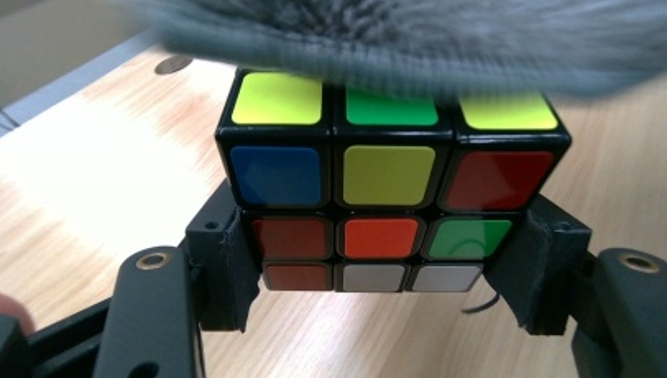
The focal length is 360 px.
### How far does point (266, 360) lie from the point of view of this shot? I need it in cm. Round it. Answer in JSON.
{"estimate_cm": 17}

### How much distance separates the camera from point (544, 107)? I need it in cm. Round it. Answer in JSON.
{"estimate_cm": 7}

### For point (56, 227) and point (245, 342), which is farther from the camera? Answer in JSON.
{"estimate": "point (56, 227)"}

### Depth comparison between point (500, 329) and point (10, 117): which is farther? Answer in JSON.
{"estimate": "point (10, 117)"}

### What distance is point (216, 176) from the camera at? I need it in cm. Round it. Answer in JSON.
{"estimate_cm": 27}

